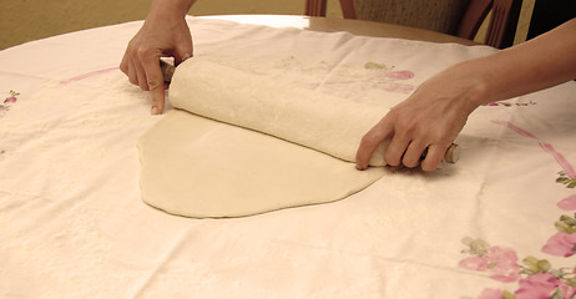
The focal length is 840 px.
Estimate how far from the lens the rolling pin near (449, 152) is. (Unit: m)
1.072

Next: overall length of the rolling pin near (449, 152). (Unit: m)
0.401

